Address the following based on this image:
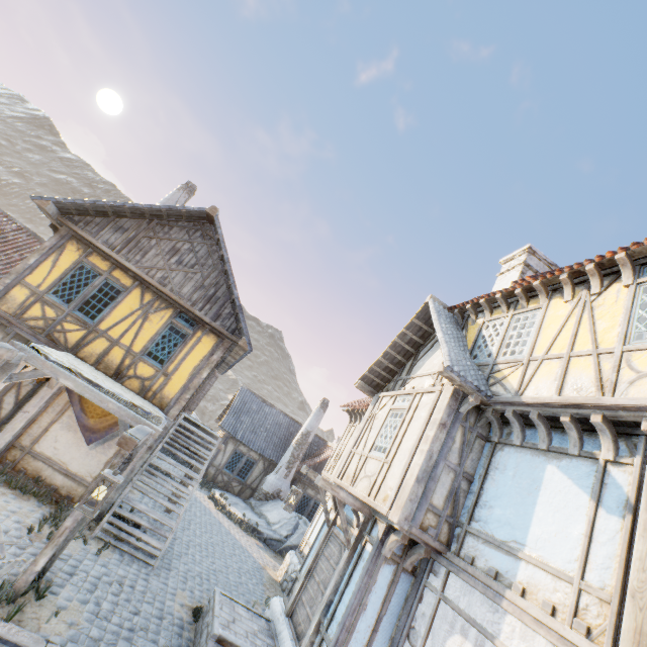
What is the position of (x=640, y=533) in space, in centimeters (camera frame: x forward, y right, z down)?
(397, 389, 258)

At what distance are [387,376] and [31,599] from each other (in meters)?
9.34

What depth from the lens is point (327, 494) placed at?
536 inches

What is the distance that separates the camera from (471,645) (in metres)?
4.88

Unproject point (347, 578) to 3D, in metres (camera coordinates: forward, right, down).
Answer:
(6.55, 0.48, 5.17)

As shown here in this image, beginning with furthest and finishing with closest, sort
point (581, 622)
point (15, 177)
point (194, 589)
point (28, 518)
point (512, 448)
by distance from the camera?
point (15, 177) > point (194, 589) > point (28, 518) > point (512, 448) > point (581, 622)

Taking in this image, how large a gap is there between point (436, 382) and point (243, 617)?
6.80 meters

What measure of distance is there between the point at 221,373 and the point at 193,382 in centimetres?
1135

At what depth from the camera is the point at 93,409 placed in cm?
877

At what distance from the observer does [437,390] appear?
7508mm

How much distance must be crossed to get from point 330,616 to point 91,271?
10.6m

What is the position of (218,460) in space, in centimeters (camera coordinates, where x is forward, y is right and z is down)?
(1986, -642, 841)

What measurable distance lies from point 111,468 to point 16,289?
262 inches

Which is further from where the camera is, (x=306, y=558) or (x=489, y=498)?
(x=306, y=558)

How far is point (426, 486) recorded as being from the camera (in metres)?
6.32

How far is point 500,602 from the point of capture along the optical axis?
4867mm

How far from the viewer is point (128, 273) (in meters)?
9.88

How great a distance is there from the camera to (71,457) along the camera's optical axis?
8586mm

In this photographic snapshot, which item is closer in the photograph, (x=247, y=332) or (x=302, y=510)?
(x=247, y=332)

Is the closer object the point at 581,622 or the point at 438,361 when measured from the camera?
the point at 581,622

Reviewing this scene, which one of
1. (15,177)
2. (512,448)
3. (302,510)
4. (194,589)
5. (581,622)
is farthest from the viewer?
(15,177)

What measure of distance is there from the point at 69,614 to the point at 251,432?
15649mm

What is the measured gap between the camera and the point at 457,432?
6.82 meters
